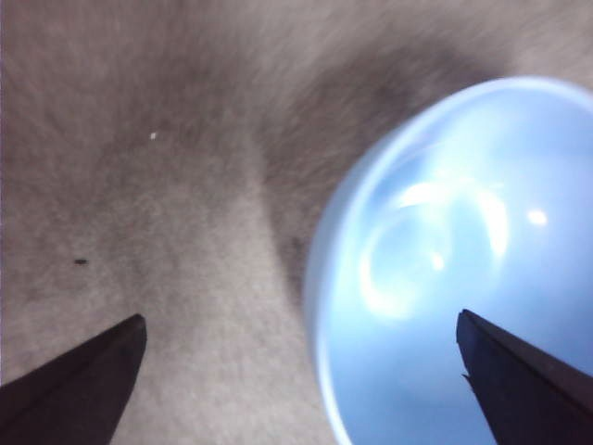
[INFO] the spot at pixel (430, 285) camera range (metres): 0.170
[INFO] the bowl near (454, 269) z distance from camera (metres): 0.172
